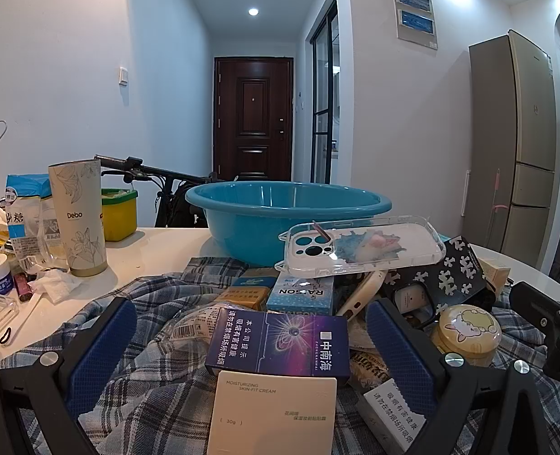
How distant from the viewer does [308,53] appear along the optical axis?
9.362ft

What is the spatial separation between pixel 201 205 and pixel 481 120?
1.91 m

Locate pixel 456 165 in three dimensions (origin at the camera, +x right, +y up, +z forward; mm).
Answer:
(1216, 402, 1591)

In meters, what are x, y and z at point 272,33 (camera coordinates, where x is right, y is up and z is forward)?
(-0.033, 2.661, 3.158)

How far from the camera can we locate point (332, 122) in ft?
7.56

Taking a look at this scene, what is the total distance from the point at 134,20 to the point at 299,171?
289.8 cm

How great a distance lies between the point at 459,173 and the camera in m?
1.61

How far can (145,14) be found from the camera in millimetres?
1137

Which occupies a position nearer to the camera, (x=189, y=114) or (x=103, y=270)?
(x=103, y=270)

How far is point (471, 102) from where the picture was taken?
145.0 cm

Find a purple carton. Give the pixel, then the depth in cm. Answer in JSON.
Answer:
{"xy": [281, 343], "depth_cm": 17.6}

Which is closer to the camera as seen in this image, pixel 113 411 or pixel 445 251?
pixel 113 411

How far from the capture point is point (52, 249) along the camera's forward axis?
1.050 ft

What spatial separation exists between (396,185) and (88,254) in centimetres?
165.0

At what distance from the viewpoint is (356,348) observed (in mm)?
213

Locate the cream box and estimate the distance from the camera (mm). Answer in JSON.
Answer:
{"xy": [273, 422], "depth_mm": 106}

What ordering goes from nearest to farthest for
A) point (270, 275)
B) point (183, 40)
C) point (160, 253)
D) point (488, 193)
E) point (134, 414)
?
1. point (134, 414)
2. point (270, 275)
3. point (160, 253)
4. point (488, 193)
5. point (183, 40)

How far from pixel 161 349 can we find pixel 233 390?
0.429 feet

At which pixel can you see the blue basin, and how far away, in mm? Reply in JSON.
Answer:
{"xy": [289, 209], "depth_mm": 311}

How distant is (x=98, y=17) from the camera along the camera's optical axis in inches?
28.42
